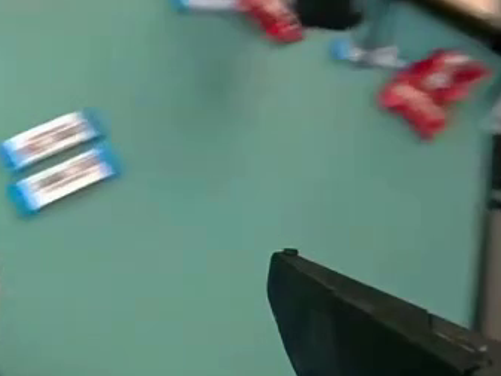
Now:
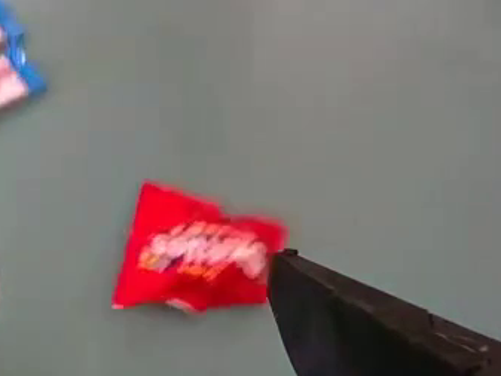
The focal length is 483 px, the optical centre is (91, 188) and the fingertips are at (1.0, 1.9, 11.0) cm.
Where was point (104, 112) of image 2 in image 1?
[159, 192]
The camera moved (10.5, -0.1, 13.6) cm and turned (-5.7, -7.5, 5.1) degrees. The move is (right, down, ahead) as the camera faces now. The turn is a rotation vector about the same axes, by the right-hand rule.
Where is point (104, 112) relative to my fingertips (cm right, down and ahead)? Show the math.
Same point in image 1: (159, 192)
Lens distortion: small
Corrected for the turn = (159, 192) rotated by (5.7, 7.5, -5.1) degrees = (223, 134)
Disparity in x = 223 - 104 = 119 px
Pixels from centre = 223 - 91 = 132 px
Depth = (focal length * move right - pixels from centre * move ahead) / disparity = (483 * 10.5 - 132 * 13.6) / 119 = (5071.5 - 1795.2) / 119 = 3276.3 / 119 = 27.5 cm
Right of the camera = (x - centre x) * depth / focal length = (104 - 91) * 27.5 / 483 = 0.7 cm
Down from the camera = (y - centre y) * depth / focal length = (112 - 188) * 27.5 / 483 = -4.3 cm
From the fingertips = (right, down, depth) - fingertips = (0.7, -4.3, 27.5) - (1.0, 1.9, 11.0) = (-0.3, -6.2, 16.5) cm
Would closing now pinch that exact spot? no
